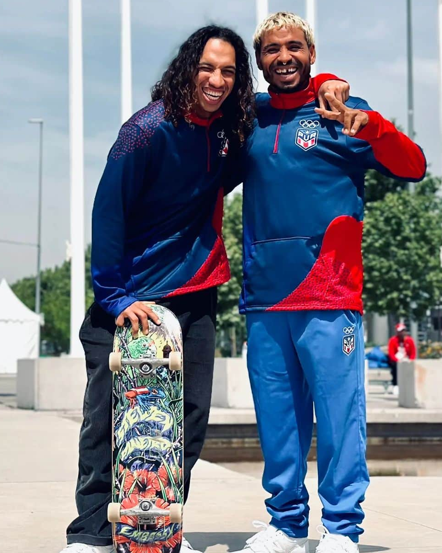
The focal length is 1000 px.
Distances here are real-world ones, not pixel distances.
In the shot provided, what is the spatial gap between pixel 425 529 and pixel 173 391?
187cm

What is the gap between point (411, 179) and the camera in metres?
4.32

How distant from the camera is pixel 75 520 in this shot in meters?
4.05

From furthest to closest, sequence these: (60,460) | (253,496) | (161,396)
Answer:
(60,460)
(253,496)
(161,396)

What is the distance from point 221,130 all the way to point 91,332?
3.29 ft

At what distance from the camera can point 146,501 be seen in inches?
151

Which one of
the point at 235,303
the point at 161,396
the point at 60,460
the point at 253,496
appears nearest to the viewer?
the point at 161,396

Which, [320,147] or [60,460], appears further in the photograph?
[60,460]

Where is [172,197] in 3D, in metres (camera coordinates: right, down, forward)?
(-0.20, -0.32, 4.10)

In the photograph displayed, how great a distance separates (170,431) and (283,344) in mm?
631

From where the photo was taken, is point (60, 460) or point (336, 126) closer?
point (336, 126)

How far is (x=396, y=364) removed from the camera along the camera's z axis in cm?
2119

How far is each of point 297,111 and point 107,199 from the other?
88 centimetres

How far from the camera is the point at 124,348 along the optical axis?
3.90 meters

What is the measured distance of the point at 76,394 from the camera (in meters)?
15.5

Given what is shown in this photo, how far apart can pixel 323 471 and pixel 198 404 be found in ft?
1.93

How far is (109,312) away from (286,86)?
1.19m

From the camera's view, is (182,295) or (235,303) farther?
(235,303)

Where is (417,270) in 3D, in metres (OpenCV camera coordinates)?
(6.65, -0.22, 33.79)

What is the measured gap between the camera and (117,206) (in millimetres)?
4017

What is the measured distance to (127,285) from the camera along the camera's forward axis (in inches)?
163

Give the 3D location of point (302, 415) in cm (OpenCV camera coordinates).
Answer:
(35, 59, 424)

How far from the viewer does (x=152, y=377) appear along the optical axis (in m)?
3.88
